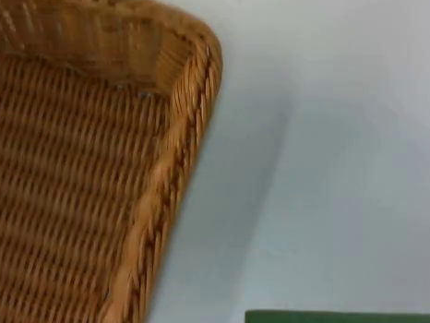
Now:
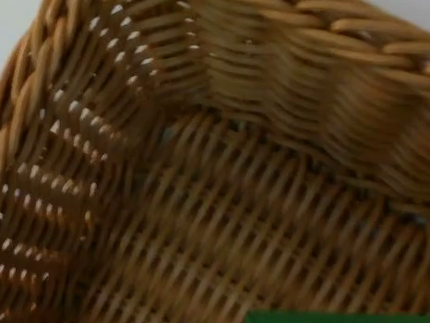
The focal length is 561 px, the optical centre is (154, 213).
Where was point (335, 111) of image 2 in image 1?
[63, 35]
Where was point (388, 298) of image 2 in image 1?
[114, 126]
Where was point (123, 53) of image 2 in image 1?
out of view
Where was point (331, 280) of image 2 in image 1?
[86, 124]
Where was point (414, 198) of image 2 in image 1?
[115, 76]
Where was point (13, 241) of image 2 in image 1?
out of view
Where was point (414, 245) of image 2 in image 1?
[121, 99]
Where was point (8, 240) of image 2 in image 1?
out of view
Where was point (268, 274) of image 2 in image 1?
[56, 129]
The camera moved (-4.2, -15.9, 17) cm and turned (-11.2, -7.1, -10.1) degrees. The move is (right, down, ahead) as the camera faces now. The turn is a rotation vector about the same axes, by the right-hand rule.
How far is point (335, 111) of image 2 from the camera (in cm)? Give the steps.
In image 1: (63, 35)
Lens distortion: small
Without the rotation = (63, 35) rotated by (11.2, 7.1, 10.1) degrees = (173, -101)
Shift in y = -101 - 111 = -212 px
Pixels from centre = -101 - 213 = -314 px
Depth = (focal length * move down - pixels from centre * move ahead) / shift = (561 * (-15.9) - (-314) * 17) / (-212) = (-8919.9 - (-5338)) / (-212) = -3581.9 / (-212) = 16.9 cm
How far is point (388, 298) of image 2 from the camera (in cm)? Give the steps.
In image 1: (114, 126)
Lens distortion: small
Without the rotation = (114, 126) rotated by (11.2, 7.1, 10.1) degrees = (210, 9)
Shift in y = 9 - 298 = -289 px
Pixels from centre = 9 - 213 = -204 px
Depth = (focal length * move down - pixels from centre * move ahead) / shift = (561 * (-15.9) - (-204) * 17) / (-289) = (-8919.9 - (-3468)) / (-289) = -5451.9 / (-289) = 18.9 cm
